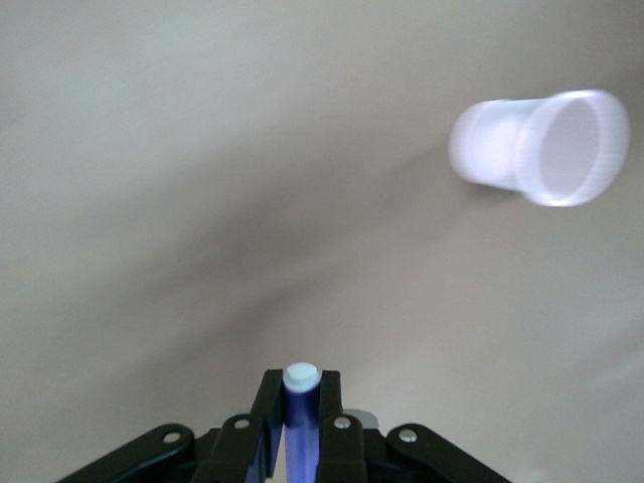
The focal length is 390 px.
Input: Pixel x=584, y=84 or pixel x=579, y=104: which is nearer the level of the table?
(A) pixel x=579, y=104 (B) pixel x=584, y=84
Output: B
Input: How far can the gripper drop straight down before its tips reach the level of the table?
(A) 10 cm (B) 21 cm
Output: B
